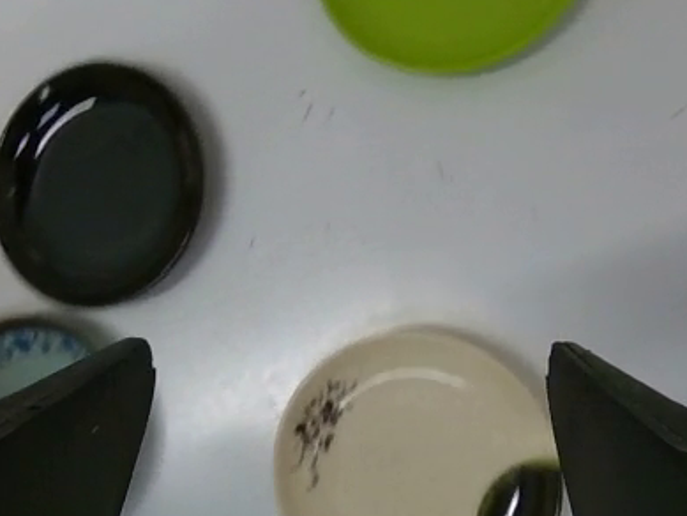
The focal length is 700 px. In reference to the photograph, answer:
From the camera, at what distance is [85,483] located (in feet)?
0.384

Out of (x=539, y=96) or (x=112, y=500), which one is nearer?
(x=112, y=500)

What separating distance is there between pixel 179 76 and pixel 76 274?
0.135 m

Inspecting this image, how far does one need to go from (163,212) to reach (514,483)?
0.249m

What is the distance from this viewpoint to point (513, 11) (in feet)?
1.176

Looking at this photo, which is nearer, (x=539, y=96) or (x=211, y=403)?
(x=539, y=96)

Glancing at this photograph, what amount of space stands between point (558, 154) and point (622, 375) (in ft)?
0.831

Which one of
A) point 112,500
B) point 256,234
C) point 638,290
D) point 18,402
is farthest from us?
point 256,234

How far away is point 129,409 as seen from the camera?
0.138m

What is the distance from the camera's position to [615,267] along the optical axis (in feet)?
1.118

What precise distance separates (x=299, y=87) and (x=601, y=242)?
7.39 inches

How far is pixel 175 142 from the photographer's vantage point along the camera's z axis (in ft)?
1.337

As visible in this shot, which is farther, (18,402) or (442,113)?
(442,113)

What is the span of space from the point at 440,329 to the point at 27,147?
0.918 ft

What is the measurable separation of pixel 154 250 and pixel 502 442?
22.5cm

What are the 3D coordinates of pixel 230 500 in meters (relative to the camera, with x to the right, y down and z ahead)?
(-0.065, 0.140, 0.399)

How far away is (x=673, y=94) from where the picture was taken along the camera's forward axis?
33.7 cm

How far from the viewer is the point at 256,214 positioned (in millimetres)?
404

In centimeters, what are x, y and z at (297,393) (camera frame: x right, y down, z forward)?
(-2.5, 7.4, 37.8)

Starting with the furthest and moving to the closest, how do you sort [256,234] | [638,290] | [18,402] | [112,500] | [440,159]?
[256,234] > [440,159] > [638,290] > [112,500] > [18,402]

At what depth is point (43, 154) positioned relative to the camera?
442mm

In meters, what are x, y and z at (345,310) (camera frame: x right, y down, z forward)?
(0.001, 0.029, 0.384)

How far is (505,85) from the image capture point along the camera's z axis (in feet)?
1.191
